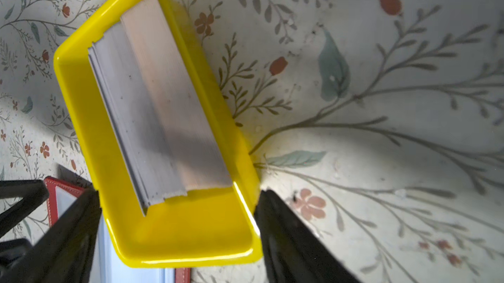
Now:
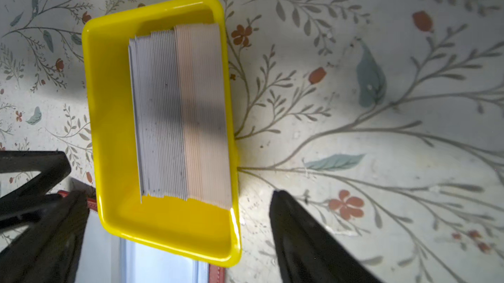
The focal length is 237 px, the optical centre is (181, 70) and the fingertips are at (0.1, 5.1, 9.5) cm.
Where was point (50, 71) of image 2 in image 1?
[38, 62]
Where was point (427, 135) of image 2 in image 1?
[393, 133]
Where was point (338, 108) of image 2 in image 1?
[299, 101]
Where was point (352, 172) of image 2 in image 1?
[314, 170]
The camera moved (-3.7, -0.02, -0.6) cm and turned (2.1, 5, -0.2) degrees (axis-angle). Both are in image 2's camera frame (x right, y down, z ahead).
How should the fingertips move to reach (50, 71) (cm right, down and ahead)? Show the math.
In image 1: (38, 62)
Lens distortion: small
Corrected for the turn = (38, 62) rotated by (-2.1, -5, 0.2) degrees = (8, 70)
Shift in x = 8 - 50 = -42 px
Pixels from centre = 8 - 181 = -173 px
Depth = (focal length · move right - pixels from centre · move ahead) / shift = (237 · (-3.7) - (-173) · (-0.6)) / (-42) = (-876.9 - 103.8) / (-42) = -980.7 / (-42) = 23.4 cm
Right of the camera = (x - centre x) · depth / focal length = (50 - 181) · 23.4 / 237 = -12.9 cm
Down from the camera = (y - centre y) · depth / focal length = (71 - 70) · 23.4 / 237 = 0.1 cm
Offset = (right, down, depth) - fingertips = (-12.9, 0.1, 23.4) - (0.1, 5.1, 9.5) = (-13.0, -5.0, 13.9) cm
Between the fingers? no
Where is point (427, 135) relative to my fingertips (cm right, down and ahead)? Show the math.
In image 1: (393, 133)
Lens distortion: small
Corrected for the turn = (393, 133) rotated by (-2.1, -5, 0.2) degrees = (360, 138)
Shift in x = 360 - 427 = -67 px
Pixels from centre = 360 - 181 = 179 px
Depth = (focal length · move right - pixels from centre · move ahead) / shift = (237 · (-3.7) - 179 · (-0.6)) / (-67) = (-876.9 - (-107.4)) / (-67) = -769.5 / (-67) = 11.5 cm
Right of the camera ≈ 12.0 cm
Down from the camera ≈ 3.0 cm
Offset = (right, down, depth) - fingertips = (12.0, 3.0, 11.5) - (0.1, 5.1, 9.5) = (11.9, -2.1, 2.0) cm
Between the fingers? no
